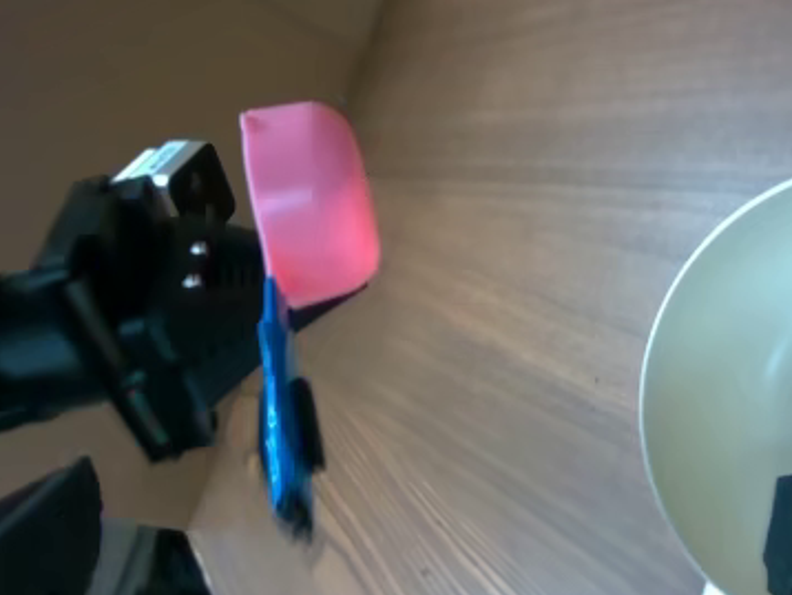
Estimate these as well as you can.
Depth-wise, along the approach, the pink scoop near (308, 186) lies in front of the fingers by 16 cm.
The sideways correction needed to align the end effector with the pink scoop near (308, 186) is 5 cm left.
